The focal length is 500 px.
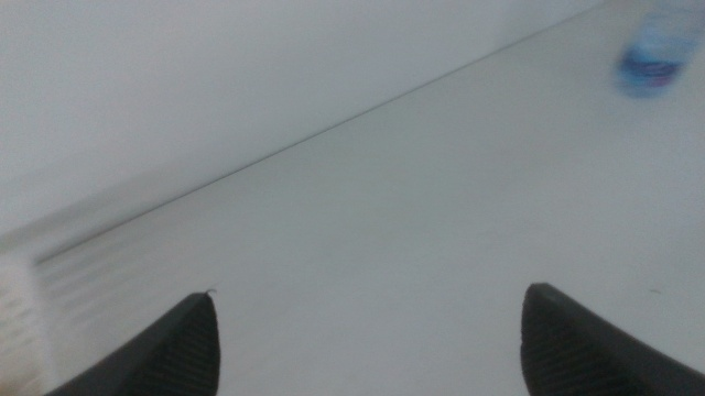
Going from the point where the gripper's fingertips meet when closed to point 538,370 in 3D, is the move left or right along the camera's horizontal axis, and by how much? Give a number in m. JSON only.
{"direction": "right", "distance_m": 0.036}

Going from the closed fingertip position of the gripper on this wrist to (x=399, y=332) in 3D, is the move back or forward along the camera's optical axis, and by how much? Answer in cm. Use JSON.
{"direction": "forward", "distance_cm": 32.8}

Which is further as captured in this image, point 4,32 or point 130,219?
point 130,219

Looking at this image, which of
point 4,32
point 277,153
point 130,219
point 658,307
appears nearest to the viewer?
point 4,32

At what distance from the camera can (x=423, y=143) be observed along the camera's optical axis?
0.575 metres

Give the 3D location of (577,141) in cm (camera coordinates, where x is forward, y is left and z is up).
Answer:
(55.8, -25.0, 6.3)

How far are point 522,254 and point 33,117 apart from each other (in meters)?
0.440

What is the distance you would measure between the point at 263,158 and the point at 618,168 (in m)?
0.387

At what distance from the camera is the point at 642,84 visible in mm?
576

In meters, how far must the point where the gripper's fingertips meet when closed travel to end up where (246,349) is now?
0.356

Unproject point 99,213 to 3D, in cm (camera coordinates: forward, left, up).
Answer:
(50.0, 25.2, -1.6)

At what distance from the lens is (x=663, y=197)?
0.510m

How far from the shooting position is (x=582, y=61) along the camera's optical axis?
62.7 centimetres

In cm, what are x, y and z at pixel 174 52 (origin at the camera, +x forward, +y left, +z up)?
(41.2, 14.6, 12.0)

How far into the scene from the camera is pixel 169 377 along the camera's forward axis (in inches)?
3.63

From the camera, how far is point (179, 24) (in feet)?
1.297

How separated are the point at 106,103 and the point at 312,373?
0.285 metres

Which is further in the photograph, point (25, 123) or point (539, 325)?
point (25, 123)

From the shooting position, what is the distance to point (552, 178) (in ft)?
1.750

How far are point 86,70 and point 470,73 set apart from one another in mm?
436

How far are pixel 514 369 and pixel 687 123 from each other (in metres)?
0.353

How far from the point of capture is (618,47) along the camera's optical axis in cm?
63.8

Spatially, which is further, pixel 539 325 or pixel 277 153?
pixel 277 153

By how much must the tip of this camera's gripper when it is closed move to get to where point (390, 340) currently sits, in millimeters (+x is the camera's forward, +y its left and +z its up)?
(324, -29, -96)

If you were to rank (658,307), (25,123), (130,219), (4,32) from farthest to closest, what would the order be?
(130,219) → (658,307) → (25,123) → (4,32)

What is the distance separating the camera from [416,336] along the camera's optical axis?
445 millimetres

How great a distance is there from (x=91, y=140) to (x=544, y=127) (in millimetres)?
467
